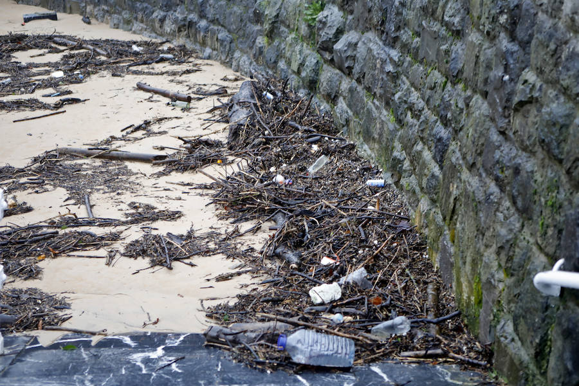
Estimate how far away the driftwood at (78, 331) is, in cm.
323.4
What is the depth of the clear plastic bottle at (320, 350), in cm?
287.1
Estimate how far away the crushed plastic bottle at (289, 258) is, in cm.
408.0
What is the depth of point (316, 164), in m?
5.512
